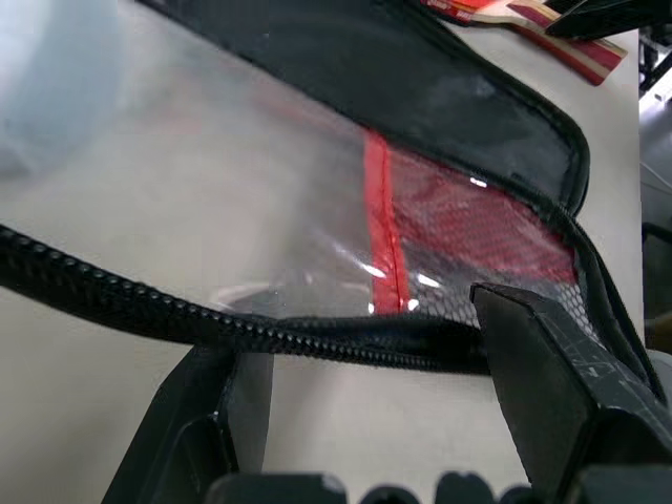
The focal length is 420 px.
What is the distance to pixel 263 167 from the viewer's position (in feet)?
0.607

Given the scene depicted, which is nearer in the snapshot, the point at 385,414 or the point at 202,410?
the point at 202,410

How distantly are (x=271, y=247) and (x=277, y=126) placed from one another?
0.069 metres

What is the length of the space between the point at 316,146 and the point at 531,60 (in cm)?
23.0

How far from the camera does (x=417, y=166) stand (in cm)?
20.9

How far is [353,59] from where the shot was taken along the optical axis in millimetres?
244

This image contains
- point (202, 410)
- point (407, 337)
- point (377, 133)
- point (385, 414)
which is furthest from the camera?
point (377, 133)

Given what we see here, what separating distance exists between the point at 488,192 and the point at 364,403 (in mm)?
129

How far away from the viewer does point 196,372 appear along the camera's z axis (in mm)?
68

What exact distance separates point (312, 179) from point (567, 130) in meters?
0.188

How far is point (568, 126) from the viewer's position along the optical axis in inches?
10.46

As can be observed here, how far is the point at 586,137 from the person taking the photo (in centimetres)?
27.9

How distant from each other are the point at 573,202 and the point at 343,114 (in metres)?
0.136

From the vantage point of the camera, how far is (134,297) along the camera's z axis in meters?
0.062

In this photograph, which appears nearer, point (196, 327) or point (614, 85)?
point (196, 327)

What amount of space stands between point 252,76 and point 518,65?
213 mm

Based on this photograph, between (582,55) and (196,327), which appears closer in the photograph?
(196,327)

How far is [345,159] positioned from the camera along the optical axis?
0.196 metres

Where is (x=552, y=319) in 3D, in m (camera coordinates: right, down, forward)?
(0.039, 0.012, 0.073)

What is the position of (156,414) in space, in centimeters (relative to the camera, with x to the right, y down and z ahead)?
(-2.7, 2.4, 6.1)

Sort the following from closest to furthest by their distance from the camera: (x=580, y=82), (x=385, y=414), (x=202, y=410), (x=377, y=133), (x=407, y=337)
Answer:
1. (x=202, y=410)
2. (x=407, y=337)
3. (x=385, y=414)
4. (x=377, y=133)
5. (x=580, y=82)

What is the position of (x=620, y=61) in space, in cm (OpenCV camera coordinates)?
(25.1, -17.1, 35.4)

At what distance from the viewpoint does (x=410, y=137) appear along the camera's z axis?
8.62 inches
